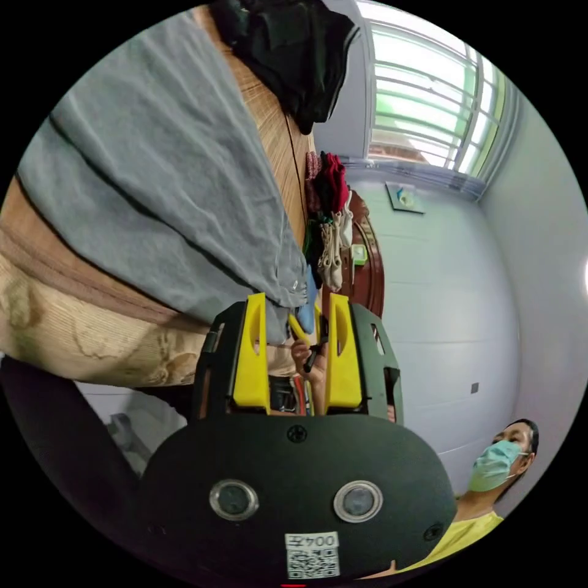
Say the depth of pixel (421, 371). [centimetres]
Estimated at 159.9 centimetres.
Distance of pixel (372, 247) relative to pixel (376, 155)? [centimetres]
I'd say 201.3 centimetres.
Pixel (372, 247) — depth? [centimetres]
Its depth is about 204.4 centimetres.
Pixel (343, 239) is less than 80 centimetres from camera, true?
No
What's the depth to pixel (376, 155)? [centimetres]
That's 229.2 centimetres.
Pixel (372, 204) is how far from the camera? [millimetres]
Maybe 2422 millimetres.
